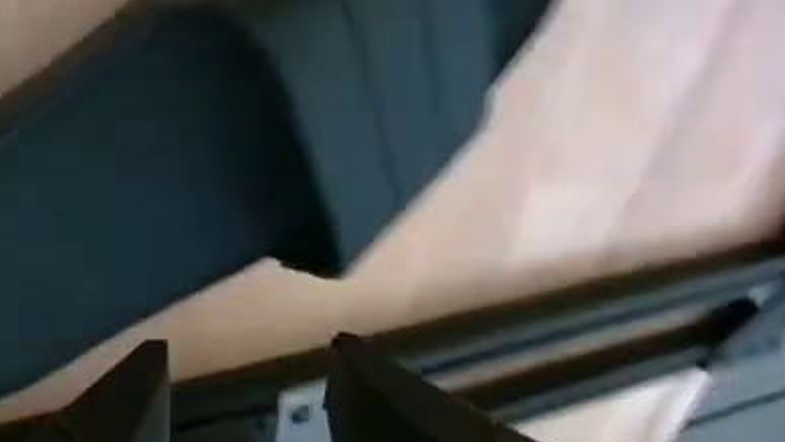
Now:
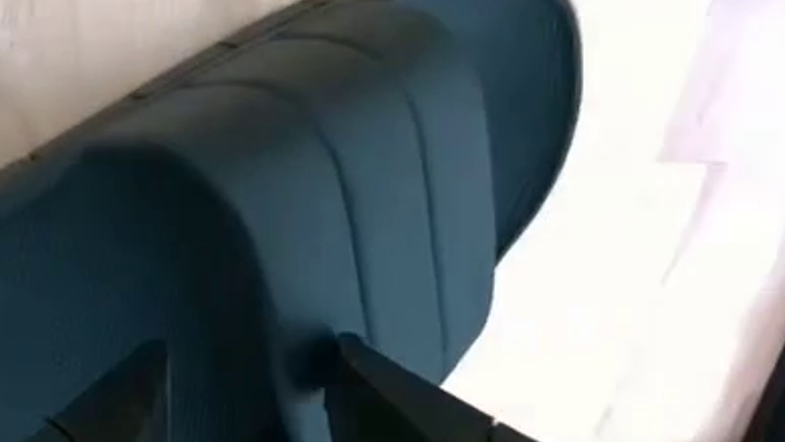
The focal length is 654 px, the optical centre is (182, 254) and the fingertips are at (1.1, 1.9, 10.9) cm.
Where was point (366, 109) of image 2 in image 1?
out of view
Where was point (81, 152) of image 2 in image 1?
[157, 14]
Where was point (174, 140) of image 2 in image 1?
[227, 0]
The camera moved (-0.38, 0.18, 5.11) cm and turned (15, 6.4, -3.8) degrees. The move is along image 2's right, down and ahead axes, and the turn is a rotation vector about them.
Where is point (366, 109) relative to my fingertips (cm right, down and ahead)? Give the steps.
Same point in image 1: out of view, so can't triangulate
Estimated depth ≈ 11.6 cm
Right of the camera = (x − centre x) × depth / focal length = (366 − 182) × 11.6 / 654 = 3.3 cm
Down from the camera = (y − centre y) × depth / focal length = (109 − 254) × 11.6 / 654 = -2.6 cm
From the fingertips = (right, down, depth) − fingertips = (3.3, -2.6, 11.6) − (1.1, 1.9, 10.9) = (2.2, -4.5, 0.7) cm
Between the fingers? no
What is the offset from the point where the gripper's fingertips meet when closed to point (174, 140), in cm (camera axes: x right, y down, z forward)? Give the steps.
Same point in image 1: (227, 0)
Lens distortion: small
Corrected for the turn = (227, 0) rotated by (-15, -6.4, 3.8) degrees = (163, 184)
Parallax in y = 184 − 140 = 44 px
Pixels from centre = 184 − 254 = -70 px
Depth = (focal length × move down − pixels from centre × move ahead) / parallax = (654 × 0.18 − (-70) × 5.11) / 44 = (117.72 − (-357.7)) / 44 = 475.42 / 44 = 10.8 cm
Right of the camera = (x − centre x) × depth / focal length = (174 − 182) × 10.8 / 654 = -0.1 cm
Down from the camera = (y − centre y) × depth / focal length = (140 − 254) × 10.8 / 654 = -1.9 cm
From the fingertips = (right, down, depth) − fingertips = (-0.1, -1.9, 10.8) − (1.1, 1.9, 10.9) = (-1.2, -3.8, -0.1) cm
Between the fingers? no
